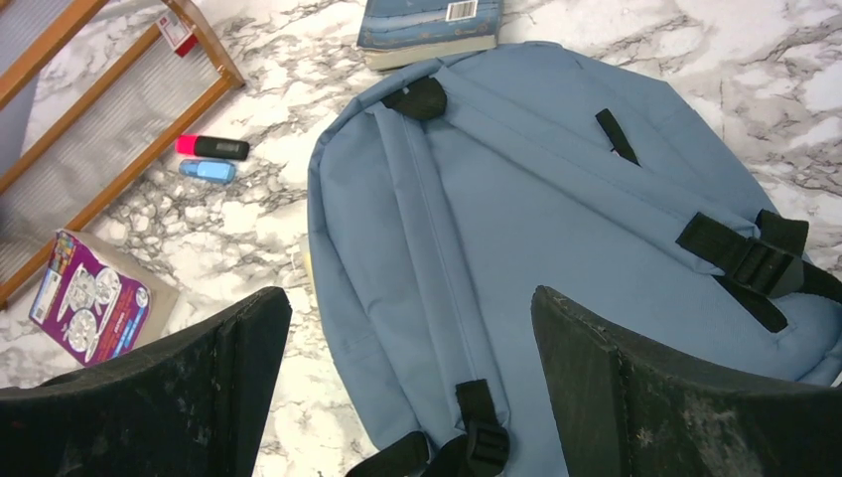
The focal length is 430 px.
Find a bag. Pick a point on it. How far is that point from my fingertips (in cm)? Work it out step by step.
Where the fingertips would meet: at (408, 296), depth ~ 14.9 cm
Bag: at (506, 181), depth ~ 37.4 cm
Ahead = object depth - fingertip depth = 37.4 - 14.9 = 22.5 cm
Right of the fingertips ~ 7.8 cm
Down from the fingertips ~ -7.1 cm
Distance = sqrt(ahead**2 + right**2 + down**2) = sqrt(22.5**2 + 7.8**2 + (-7.1)**2) = 24.8 cm
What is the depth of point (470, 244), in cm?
37.3
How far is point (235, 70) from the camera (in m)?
0.533
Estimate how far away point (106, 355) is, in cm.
49.9
